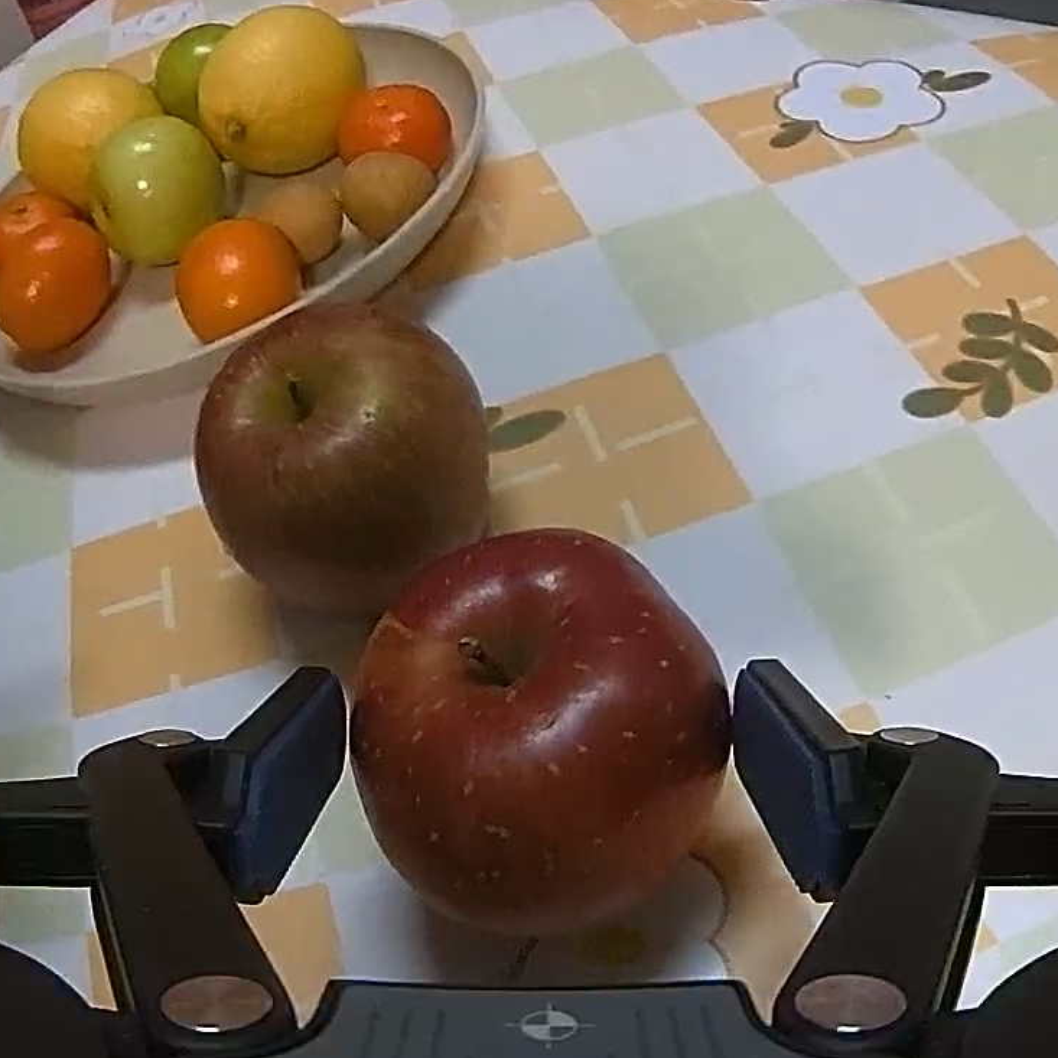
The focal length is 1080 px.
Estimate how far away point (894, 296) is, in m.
0.274
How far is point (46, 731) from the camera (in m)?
0.234
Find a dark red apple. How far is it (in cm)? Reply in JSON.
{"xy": [540, 713], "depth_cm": 12.1}
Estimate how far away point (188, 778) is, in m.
0.099
